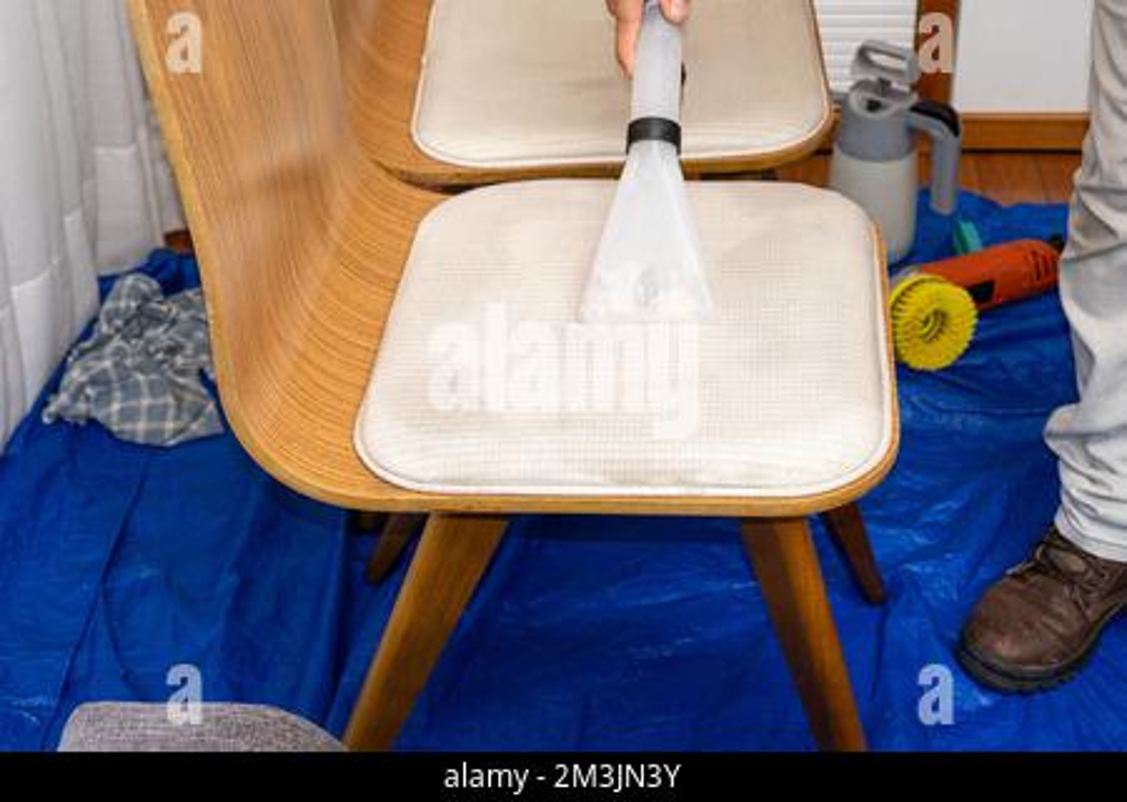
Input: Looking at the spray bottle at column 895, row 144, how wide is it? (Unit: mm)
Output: 154 mm
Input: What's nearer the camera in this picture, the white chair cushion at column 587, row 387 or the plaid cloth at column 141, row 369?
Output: the white chair cushion
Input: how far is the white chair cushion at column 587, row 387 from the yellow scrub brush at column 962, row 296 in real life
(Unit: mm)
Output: 837 mm
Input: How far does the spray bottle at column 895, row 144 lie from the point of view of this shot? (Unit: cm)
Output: 315.6 cm
